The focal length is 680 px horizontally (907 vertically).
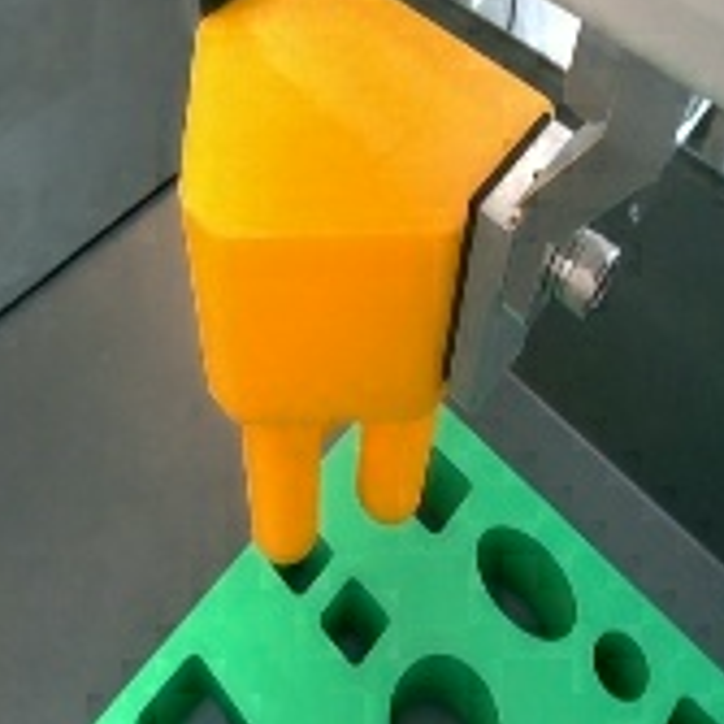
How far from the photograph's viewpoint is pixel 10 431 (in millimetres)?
436

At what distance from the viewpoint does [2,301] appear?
0.486 meters

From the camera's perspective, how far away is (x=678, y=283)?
1.212 feet

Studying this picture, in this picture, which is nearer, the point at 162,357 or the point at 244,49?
the point at 244,49

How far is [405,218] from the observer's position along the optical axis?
0.359ft

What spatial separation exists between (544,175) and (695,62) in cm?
4.0

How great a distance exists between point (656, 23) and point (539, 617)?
14.00 inches

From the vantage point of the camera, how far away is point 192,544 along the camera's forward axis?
40.7 centimetres

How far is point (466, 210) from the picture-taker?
0.111 m

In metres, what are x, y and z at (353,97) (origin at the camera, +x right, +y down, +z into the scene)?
(-0.002, -0.037, 0.127)

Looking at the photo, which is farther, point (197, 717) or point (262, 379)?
point (197, 717)

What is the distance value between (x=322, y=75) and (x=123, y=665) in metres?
0.318

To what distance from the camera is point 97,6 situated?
0.551 meters

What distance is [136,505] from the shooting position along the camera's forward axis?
1.367 feet

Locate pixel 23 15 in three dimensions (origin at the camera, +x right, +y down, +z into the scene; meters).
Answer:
(-0.259, -0.199, 0.502)

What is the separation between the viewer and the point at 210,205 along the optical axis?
11.0 cm

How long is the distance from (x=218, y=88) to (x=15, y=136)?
0.481 metres

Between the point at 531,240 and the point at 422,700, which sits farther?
the point at 422,700

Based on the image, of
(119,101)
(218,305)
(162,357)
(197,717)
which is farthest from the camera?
(119,101)

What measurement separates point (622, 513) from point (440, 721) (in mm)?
157

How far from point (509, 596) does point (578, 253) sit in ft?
1.031

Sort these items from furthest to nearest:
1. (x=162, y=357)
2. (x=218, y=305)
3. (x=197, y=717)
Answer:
(x=162, y=357) > (x=197, y=717) > (x=218, y=305)

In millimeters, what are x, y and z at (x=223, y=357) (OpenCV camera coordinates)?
(-26, -1, 123)
